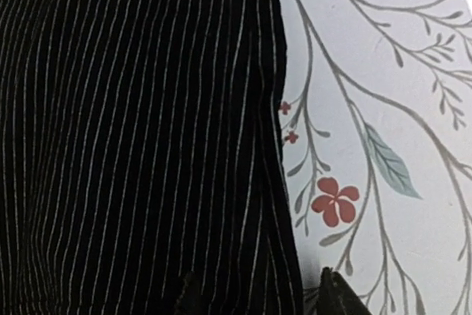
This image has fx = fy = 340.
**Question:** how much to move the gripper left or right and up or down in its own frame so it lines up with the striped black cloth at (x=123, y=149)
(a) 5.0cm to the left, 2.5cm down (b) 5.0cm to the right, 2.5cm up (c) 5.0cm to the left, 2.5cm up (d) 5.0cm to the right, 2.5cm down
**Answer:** (c) 5.0cm to the left, 2.5cm up

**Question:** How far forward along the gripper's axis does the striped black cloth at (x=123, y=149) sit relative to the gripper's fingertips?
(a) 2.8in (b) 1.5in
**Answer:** (b) 1.5in

